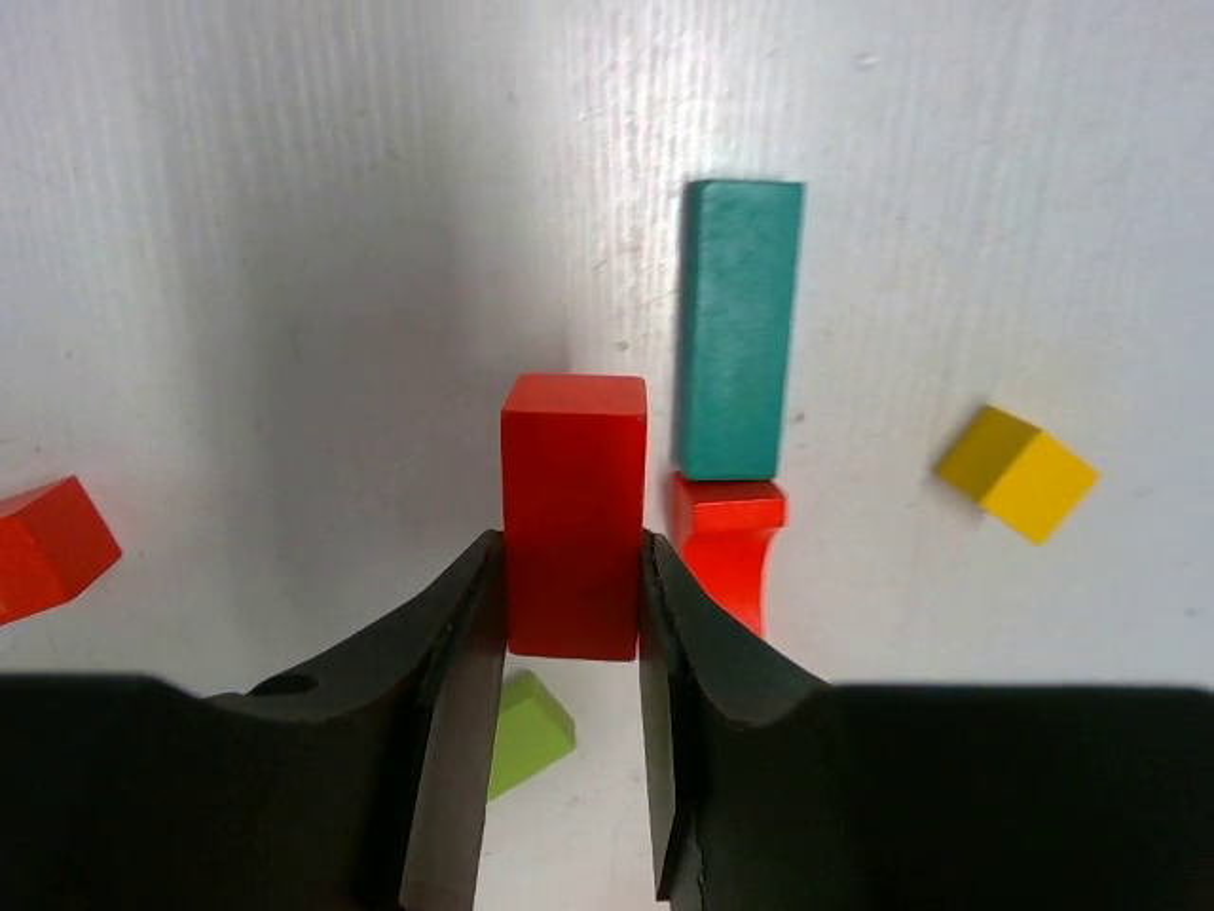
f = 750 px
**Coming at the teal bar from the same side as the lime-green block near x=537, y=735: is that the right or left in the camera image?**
left

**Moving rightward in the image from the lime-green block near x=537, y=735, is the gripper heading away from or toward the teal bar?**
toward

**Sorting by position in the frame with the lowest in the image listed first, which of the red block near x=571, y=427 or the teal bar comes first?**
the red block

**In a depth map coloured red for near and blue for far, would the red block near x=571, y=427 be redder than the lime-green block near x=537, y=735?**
yes

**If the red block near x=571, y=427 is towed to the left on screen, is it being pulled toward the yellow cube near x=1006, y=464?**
no

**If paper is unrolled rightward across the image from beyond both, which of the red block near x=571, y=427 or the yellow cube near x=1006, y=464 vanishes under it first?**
the red block

